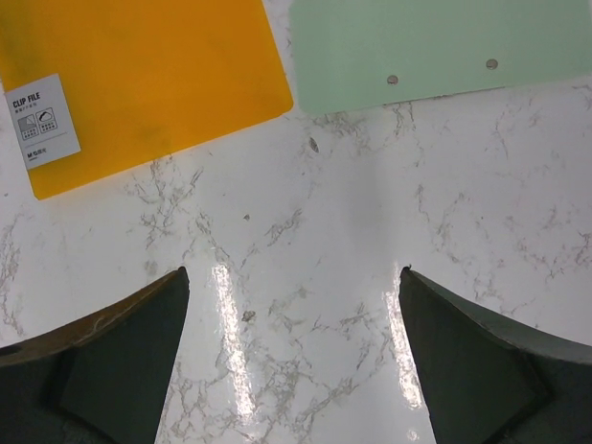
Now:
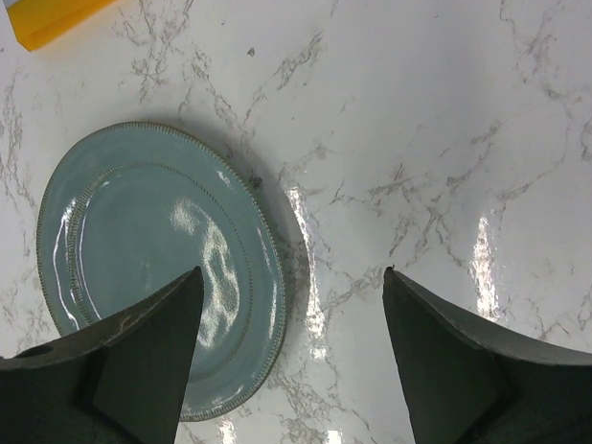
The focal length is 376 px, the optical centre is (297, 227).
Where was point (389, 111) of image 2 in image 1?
[352, 265]
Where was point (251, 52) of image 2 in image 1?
[247, 217]
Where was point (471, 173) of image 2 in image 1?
hidden
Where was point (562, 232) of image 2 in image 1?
hidden
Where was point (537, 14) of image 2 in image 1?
[440, 211]
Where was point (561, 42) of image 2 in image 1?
[456, 228]
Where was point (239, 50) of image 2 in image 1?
[237, 215]
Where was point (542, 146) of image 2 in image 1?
[452, 291]
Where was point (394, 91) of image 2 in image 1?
[354, 252]
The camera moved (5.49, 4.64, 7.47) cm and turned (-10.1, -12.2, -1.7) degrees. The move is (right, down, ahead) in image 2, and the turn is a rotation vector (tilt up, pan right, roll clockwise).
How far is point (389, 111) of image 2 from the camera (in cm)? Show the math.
In image 1: (352, 265)
Lens distortion: small
Without the rotation = (352, 265) rotated by (10.1, 12.2, 1.7) degrees = (437, 201)
Parallax in y = 201 - 111 = 90 px
Pixels from centre = 201 - 227 = -26 px
Depth = (focal length * move down - pixels from centre * move ahead) / parallax = (376 * 4.64 - (-26) * 7.47) / 90 = (1744.64 - (-194.22)) / 90 = 1938.86 / 90 = 21.5 cm
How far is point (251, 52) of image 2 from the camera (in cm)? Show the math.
In image 1: (247, 217)
Lens distortion: small
Without the rotation = (247, 217) rotated by (10.1, 12.2, 1.7) degrees = (329, 149)
Parallax in y = 149 - 52 = 97 px
Pixels from centre = 149 - 227 = -78 px
Depth = (focal length * move down - pixels from centre * move ahead) / parallax = (376 * 4.64 - (-78) * 7.47) / 97 = (1744.64 - (-582.66)) / 97 = 2327.3 / 97 = 24.0 cm
